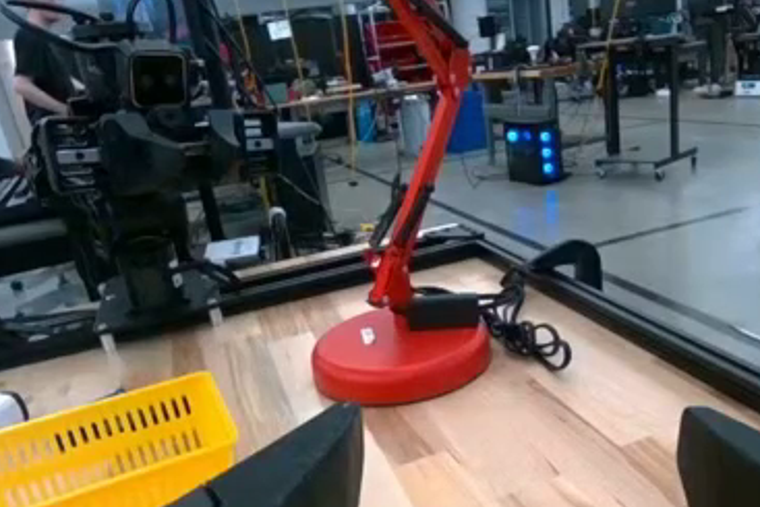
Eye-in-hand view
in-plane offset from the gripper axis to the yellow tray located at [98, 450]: 0.244 meters left / 0.175 meters down
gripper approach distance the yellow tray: 0.279 meters
